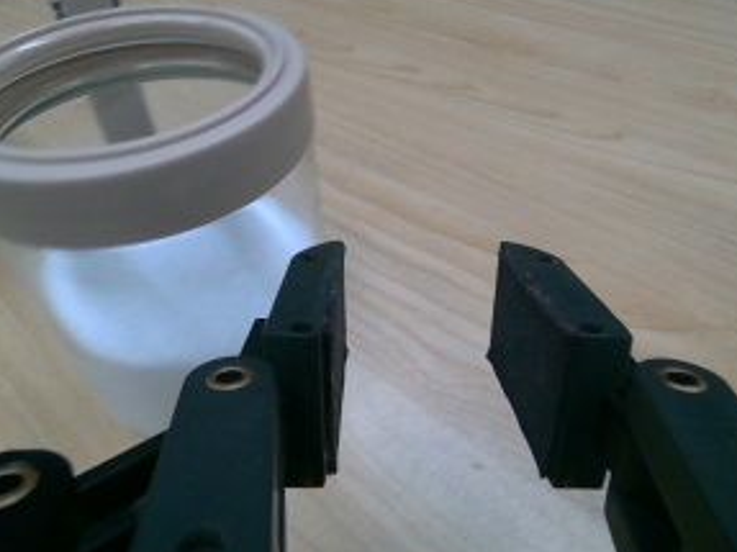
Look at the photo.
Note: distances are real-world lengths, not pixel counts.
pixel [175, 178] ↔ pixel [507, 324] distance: 6.3 cm
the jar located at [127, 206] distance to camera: 9.7 cm
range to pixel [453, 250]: 21.0 cm
